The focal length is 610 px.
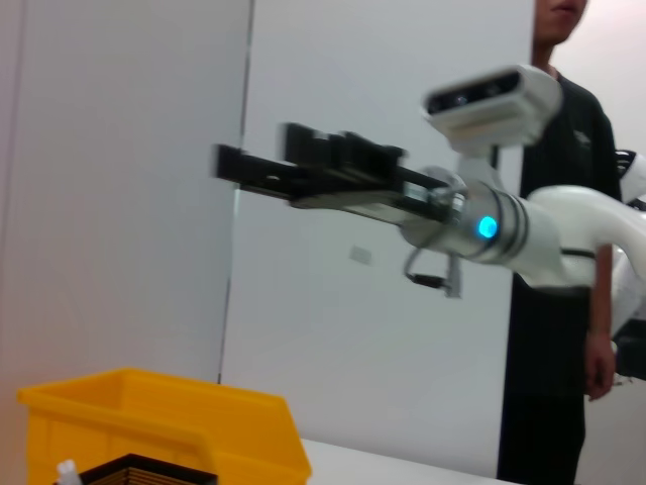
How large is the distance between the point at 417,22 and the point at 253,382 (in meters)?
0.557

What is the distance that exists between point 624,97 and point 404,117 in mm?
1660

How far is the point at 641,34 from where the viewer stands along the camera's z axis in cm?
215.5

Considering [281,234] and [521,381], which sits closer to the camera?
[281,234]

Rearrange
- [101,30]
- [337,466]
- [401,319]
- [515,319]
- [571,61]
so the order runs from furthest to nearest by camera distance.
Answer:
[571,61] → [515,319] → [401,319] → [337,466] → [101,30]

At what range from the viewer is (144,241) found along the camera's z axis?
2.364 feet

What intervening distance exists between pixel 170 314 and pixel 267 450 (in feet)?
0.902

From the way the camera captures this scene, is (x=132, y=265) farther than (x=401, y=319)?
No

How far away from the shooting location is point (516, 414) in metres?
1.033

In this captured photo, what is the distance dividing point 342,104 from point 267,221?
0.199 metres

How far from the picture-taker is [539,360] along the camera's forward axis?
3.359ft

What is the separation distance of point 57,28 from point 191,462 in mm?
414

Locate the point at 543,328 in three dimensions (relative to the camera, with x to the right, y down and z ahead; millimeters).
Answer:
(378, 139, 1025)

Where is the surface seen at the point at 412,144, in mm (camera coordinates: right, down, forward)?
(133, -137, 842)

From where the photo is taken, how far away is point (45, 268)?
588 millimetres

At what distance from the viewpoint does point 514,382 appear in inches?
40.39

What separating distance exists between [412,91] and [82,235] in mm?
474

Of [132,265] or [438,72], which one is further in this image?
[438,72]

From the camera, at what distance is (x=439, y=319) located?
2.706 ft

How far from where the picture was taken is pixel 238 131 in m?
0.908

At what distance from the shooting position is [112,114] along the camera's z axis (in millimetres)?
656

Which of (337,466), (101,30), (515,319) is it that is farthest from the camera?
(515,319)

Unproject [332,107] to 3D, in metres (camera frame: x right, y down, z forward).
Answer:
(0.025, -0.195, 0.876)
